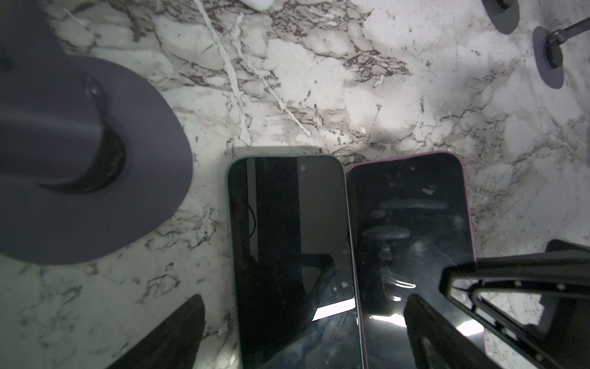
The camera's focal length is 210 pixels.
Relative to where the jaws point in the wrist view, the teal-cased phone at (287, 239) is 14 mm up.
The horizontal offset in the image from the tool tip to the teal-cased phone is 8 mm left.
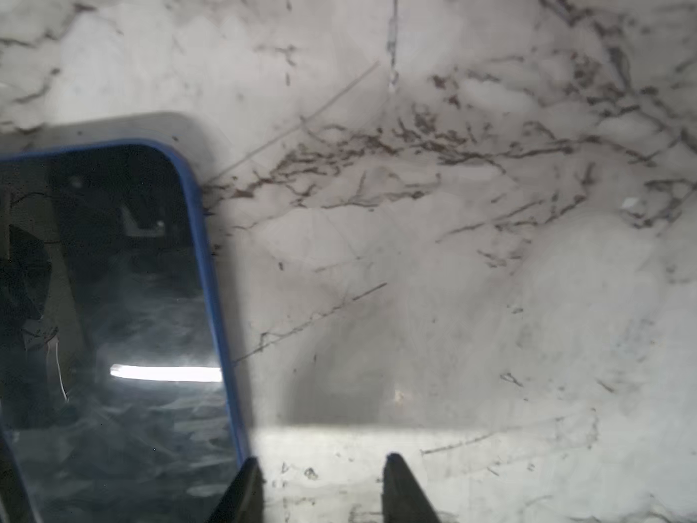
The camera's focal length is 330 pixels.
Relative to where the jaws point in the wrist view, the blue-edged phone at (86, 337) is 33 mm up.
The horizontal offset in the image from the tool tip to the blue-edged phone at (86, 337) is 65 mm left.
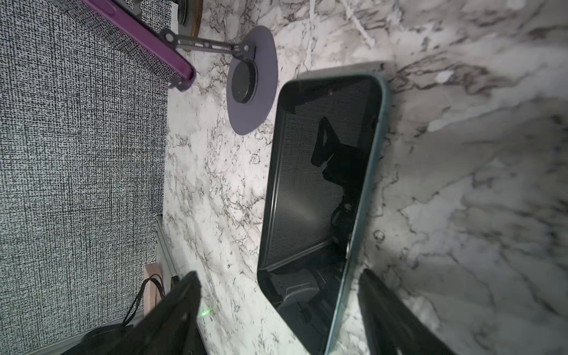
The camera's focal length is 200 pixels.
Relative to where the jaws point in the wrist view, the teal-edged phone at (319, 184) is 33 mm up.
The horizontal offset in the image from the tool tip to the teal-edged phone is 25 mm right.
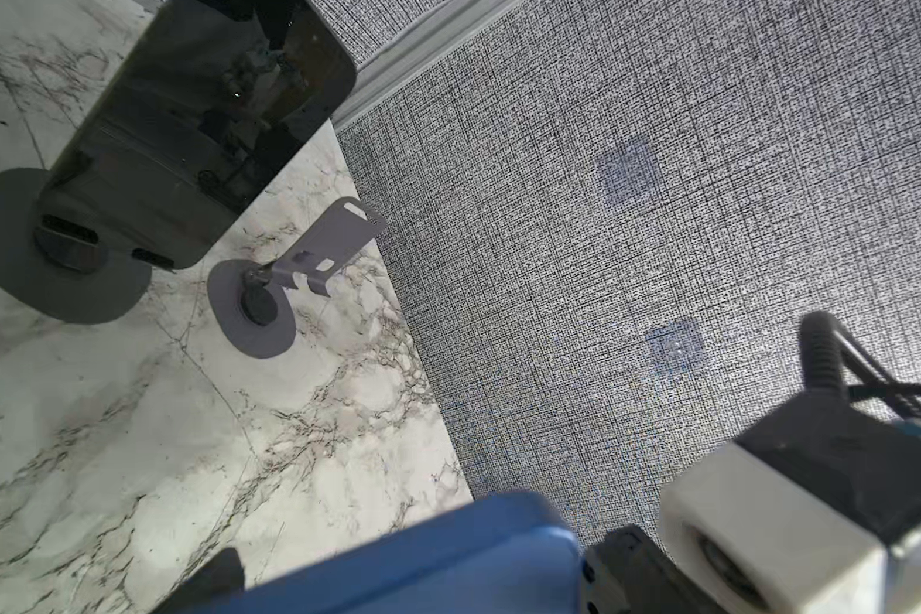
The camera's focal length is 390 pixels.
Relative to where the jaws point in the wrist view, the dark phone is 92 mm up.
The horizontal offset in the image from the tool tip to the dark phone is 104 mm left.
